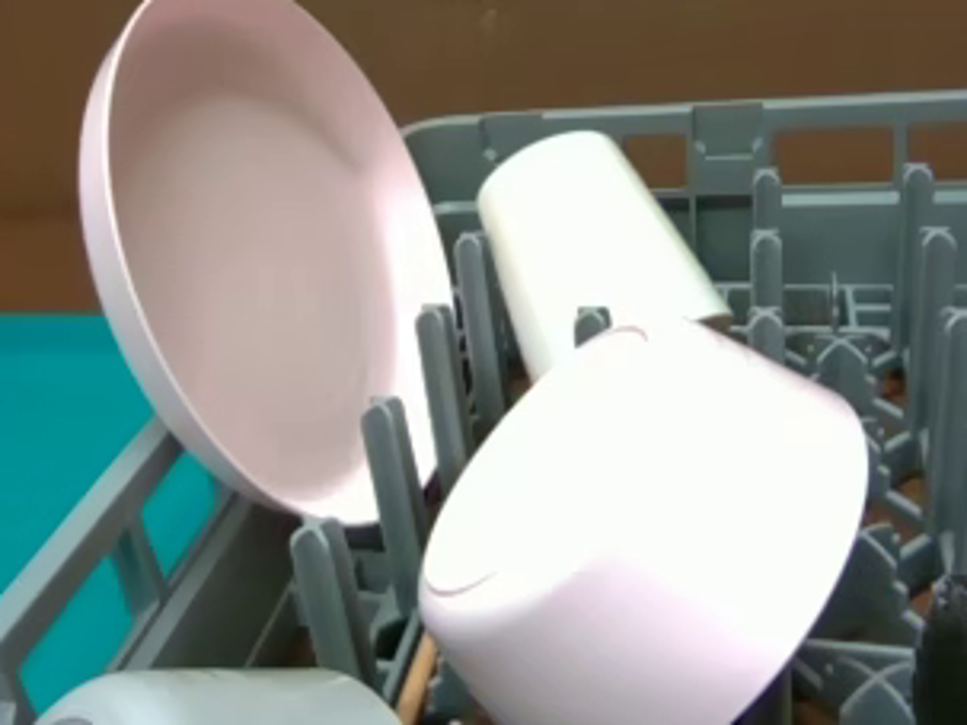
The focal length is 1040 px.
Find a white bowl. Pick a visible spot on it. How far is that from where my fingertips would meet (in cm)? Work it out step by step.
Where the fingertips would meet: pixel (413, 628), depth ≈ 9.5 cm
White bowl: pixel (655, 506), depth ≈ 20.8 cm
Ahead = object depth − fingertip depth = 20.8 − 9.5 = 11.3 cm
Right of the fingertips ≈ 4.8 cm
Down from the fingertips ≈ 1.7 cm
Distance = √(ahead² + right² + down²) = √(11.3² + 4.8² + 1.7²) = 12.4 cm
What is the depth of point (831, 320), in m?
0.443
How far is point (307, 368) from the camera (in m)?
0.355
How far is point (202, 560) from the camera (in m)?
0.294
